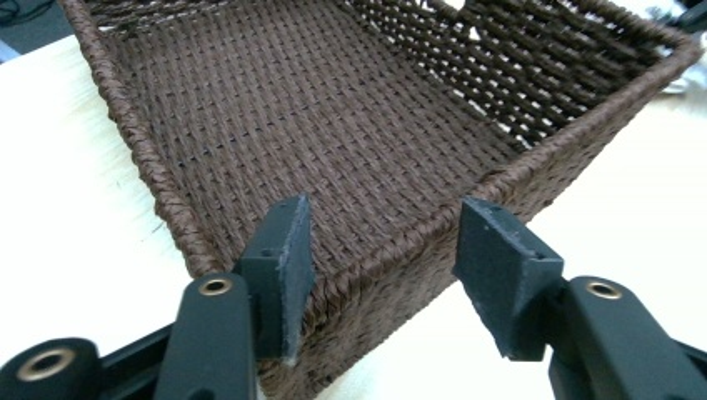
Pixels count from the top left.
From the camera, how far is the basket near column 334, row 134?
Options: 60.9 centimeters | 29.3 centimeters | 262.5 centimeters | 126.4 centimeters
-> 29.3 centimeters
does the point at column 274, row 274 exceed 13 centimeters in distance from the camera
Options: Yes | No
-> No
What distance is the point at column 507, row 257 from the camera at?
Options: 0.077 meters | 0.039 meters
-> 0.077 meters
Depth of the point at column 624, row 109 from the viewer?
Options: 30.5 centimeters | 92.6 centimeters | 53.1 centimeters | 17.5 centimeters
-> 17.5 centimeters
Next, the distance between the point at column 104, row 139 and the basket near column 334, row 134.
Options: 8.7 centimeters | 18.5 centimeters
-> 18.5 centimeters
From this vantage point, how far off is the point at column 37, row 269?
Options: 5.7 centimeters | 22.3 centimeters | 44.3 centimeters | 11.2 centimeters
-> 22.3 centimeters
